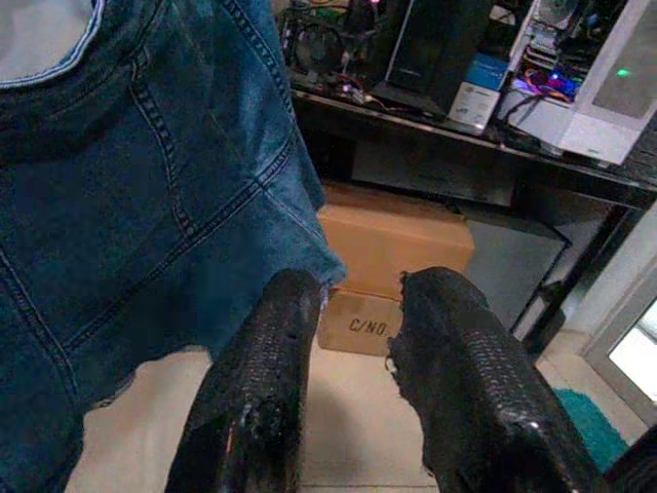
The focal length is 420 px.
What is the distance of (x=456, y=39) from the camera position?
78.5 centimetres

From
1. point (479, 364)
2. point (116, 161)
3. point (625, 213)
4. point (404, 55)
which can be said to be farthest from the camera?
point (625, 213)

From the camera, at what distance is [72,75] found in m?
0.17

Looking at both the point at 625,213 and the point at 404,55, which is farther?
the point at 625,213

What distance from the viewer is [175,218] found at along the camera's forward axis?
28.8 cm

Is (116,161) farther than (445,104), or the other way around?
(445,104)

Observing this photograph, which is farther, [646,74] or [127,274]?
[646,74]

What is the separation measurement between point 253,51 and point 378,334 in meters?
0.94

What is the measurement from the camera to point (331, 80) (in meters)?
0.85

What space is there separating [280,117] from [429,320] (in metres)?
0.27

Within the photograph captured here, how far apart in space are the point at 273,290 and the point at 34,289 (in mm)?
209

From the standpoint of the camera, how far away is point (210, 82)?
26.8cm

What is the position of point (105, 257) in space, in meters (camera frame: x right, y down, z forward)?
(-0.137, 0.009, 0.251)

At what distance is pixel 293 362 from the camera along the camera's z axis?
0.224 ft

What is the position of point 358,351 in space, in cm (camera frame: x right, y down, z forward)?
(8.5, 30.6, 115.0)

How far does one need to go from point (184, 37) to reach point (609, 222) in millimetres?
1211

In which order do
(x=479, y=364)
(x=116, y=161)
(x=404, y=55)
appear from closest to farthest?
(x=479, y=364) → (x=116, y=161) → (x=404, y=55)

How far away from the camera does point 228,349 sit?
69mm

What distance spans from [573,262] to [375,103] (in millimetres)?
811

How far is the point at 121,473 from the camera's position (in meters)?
0.74

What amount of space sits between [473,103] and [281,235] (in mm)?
769

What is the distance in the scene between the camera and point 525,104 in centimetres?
99.5

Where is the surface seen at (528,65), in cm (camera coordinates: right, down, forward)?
(54.1, -47.9, 110.3)
